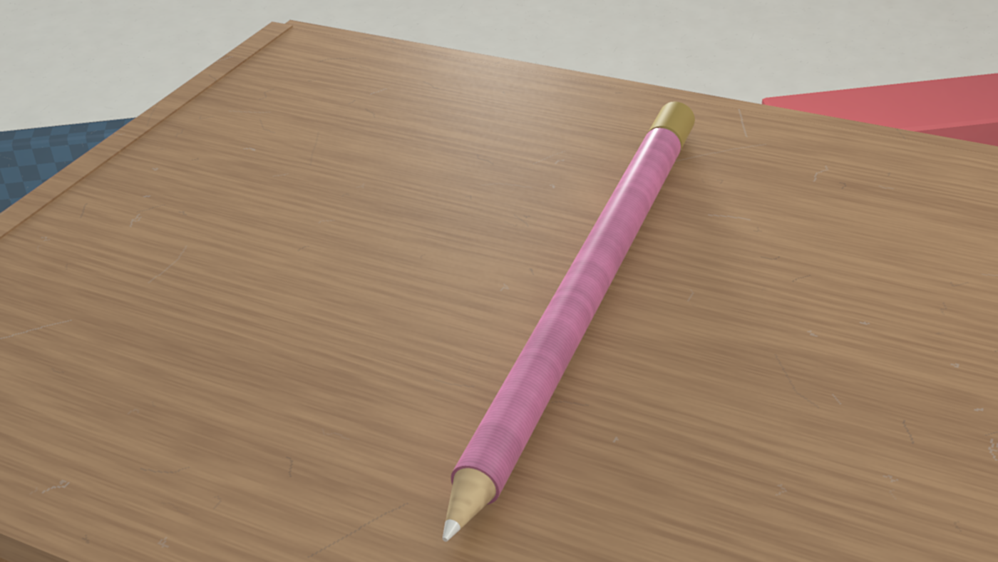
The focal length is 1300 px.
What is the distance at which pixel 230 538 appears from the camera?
0.20 m

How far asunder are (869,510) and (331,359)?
0.09 meters

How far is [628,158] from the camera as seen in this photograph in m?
0.28

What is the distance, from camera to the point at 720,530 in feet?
0.63

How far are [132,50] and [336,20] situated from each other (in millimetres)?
572

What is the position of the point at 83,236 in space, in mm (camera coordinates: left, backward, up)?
(84, -264, 9)

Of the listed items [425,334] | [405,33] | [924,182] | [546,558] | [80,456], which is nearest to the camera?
[546,558]

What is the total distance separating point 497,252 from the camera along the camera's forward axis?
0.825 ft

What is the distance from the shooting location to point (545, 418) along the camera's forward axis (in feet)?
0.70

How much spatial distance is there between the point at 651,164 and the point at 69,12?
3887 millimetres

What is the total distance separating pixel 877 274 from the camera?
0.785 feet

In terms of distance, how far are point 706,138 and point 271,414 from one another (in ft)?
0.39

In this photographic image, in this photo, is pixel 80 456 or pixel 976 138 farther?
pixel 976 138

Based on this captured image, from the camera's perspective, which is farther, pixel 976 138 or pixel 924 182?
pixel 976 138

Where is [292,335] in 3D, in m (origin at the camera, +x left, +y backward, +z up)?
(0.037, -0.234, -0.010)

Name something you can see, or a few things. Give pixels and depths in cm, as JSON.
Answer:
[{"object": "pen", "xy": [563, 324], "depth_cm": 22.0}]

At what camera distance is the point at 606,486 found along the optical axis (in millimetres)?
199

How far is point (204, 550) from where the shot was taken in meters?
0.19
